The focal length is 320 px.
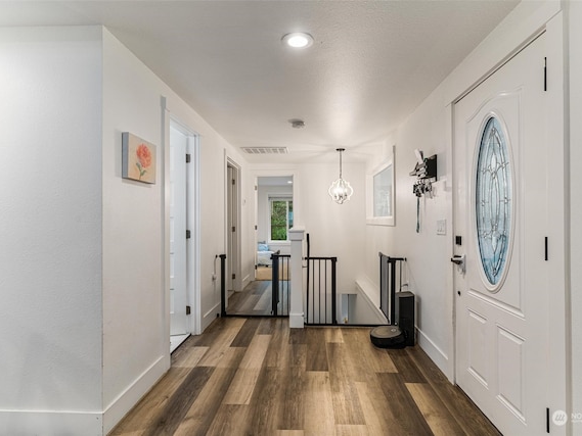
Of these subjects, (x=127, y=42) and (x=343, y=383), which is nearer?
(x=127, y=42)

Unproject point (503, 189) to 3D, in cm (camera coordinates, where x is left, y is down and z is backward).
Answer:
(-125, -17, -183)

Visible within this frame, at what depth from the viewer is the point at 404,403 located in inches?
84.7

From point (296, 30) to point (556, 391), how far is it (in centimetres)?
228

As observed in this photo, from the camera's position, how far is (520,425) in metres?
1.66

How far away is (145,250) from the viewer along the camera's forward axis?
2.37 metres

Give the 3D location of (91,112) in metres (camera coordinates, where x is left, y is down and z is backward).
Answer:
(1.17, -0.62, -1.91)

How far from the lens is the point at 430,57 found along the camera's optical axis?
2214 millimetres

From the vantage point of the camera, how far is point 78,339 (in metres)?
1.91

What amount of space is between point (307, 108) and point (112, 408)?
2904 mm

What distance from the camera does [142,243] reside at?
233 centimetres

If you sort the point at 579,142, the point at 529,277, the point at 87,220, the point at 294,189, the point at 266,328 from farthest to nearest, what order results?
the point at 294,189, the point at 266,328, the point at 87,220, the point at 529,277, the point at 579,142

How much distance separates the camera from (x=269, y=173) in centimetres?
658

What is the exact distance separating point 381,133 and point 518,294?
3033 mm

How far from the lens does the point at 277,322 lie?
3963 millimetres

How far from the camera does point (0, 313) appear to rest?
1915 millimetres

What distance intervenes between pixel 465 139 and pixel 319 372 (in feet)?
7.01

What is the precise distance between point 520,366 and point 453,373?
2.76ft

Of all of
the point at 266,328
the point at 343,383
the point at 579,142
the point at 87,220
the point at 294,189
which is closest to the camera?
the point at 579,142

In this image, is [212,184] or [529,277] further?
[212,184]

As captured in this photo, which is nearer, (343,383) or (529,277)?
(529,277)

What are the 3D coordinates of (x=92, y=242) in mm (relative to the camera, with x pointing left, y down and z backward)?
(1156, 143, -1900)

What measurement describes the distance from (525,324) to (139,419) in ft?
7.65
